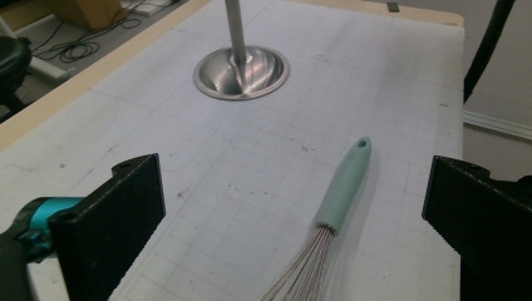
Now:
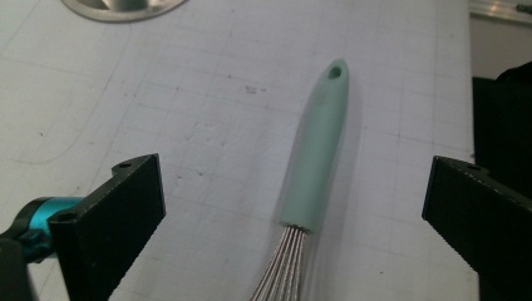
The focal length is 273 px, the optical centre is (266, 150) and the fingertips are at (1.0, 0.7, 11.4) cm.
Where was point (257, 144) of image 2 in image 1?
[305, 181]
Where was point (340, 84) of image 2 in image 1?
[365, 150]
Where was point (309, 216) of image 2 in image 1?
[336, 220]
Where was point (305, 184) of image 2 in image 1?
[335, 202]
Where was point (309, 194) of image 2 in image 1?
[337, 208]
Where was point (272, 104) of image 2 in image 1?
[318, 159]
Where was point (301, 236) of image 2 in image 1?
[328, 235]
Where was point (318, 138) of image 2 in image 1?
[346, 178]
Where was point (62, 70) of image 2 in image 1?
[188, 122]
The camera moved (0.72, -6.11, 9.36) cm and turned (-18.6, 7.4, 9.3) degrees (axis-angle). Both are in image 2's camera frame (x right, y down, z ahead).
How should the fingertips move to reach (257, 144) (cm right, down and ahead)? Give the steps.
Match in image 1: (305, 181)
Lens distortion: small
Without the rotation = (305, 181) rotated by (18.6, -7.4, -9.3) degrees = (267, 88)
Disparity in y = 88 - 144 = -56 px
Pixels from centre = 88 - 150 = -62 px
Depth = (focal length * move down - pixels from centre * move ahead) / disparity = (273 * (-6.11) - (-62) * 9.36) / (-56) = (-1668.03 - (-580.32)) / (-56) = -1087.71 / (-56) = 19.4 cm
Right of the camera = (x - centre x) * depth / focal length = (257 - 266) * 19.4 / 273 = -0.6 cm
Down from the camera = (y - centre y) * depth / focal length = (144 - 150) * 19.4 / 273 = -0.4 cm
From the fingertips = (right, down, depth) - fingertips = (-0.6, -0.4, 19.4) - (1.0, 0.7, 11.4) = (-1.6, -1.1, 8.0) cm
Between the fingers? no
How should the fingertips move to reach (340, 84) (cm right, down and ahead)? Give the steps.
Match in image 1: (365, 150)
Lens distortion: small
Without the rotation = (365, 150) rotated by (18.6, -7.4, -9.3) degrees = (323, 46)
Disparity in y = 46 - 84 = -38 px
Pixels from centre = 46 - 150 = -104 px
Depth = (focal length * move down - pixels from centre * move ahead) / disparity = (273 * (-6.11) - (-104) * 9.36) / (-38) = (-1668.03 - (-973.44)) / (-38) = -694.59 / (-38) = 18.3 cm
Right of the camera = (x - centre x) * depth / focal length = (340 - 266) * 18.3 / 273 = 5.0 cm
Down from the camera = (y - centre y) * depth / focal length = (84 - 150) * 18.3 / 273 = -4.4 cm
From the fingertips = (right, down, depth) - fingertips = (5.0, -4.4, 18.3) - (1.0, 0.7, 11.4) = (4.0, -5.1, 6.9) cm
Between the fingers? no
